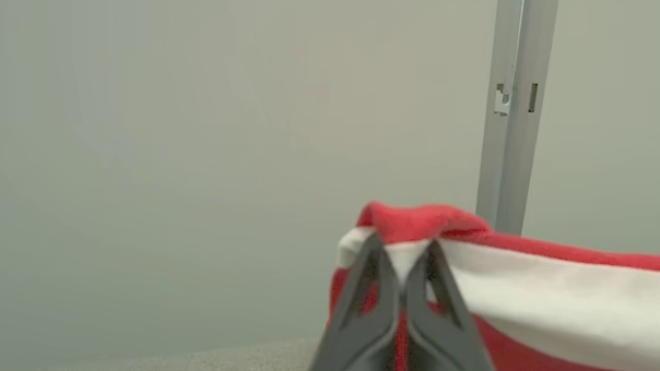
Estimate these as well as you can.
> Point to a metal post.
<527, 31>
